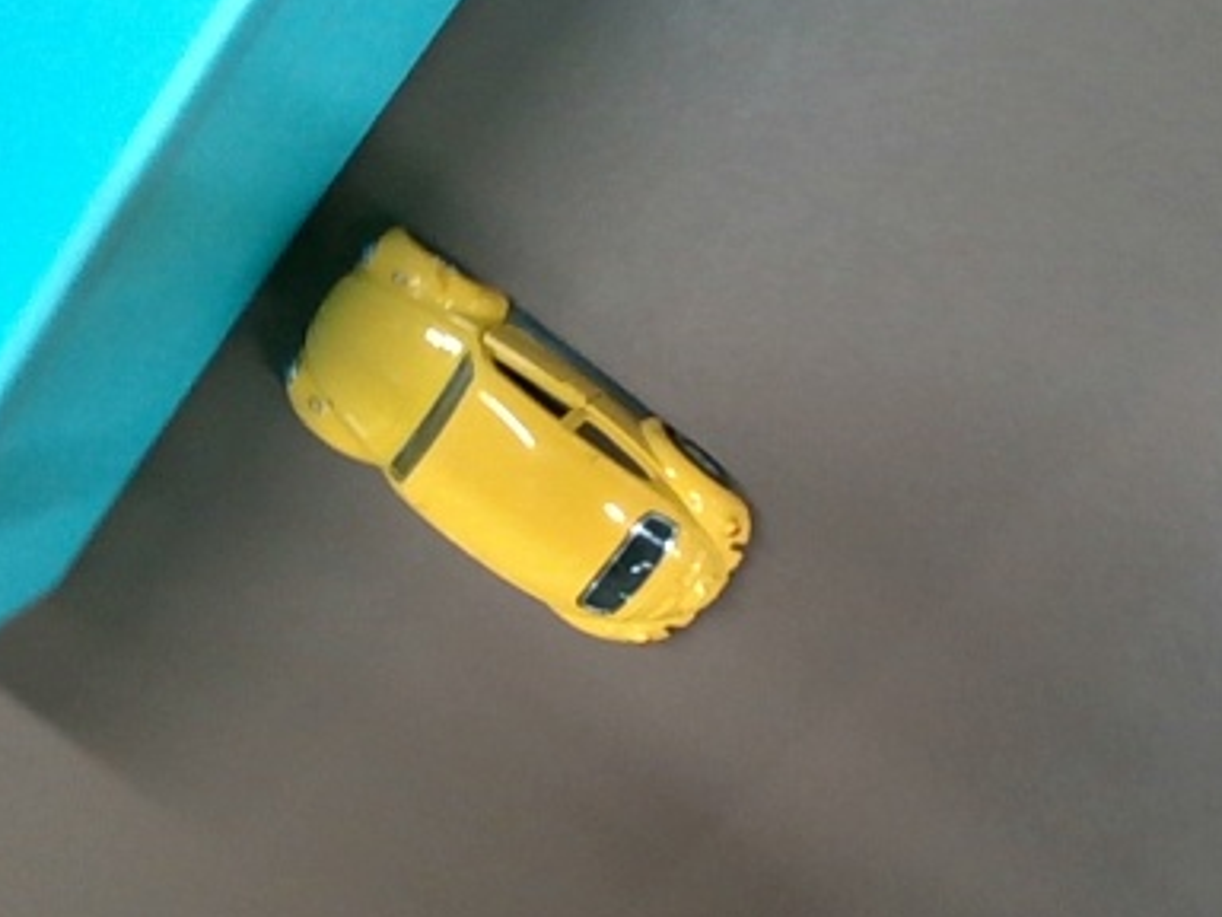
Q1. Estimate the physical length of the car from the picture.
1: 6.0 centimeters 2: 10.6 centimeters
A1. 2

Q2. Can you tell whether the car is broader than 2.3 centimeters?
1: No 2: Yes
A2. 2

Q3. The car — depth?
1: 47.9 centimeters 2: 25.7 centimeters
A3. 2

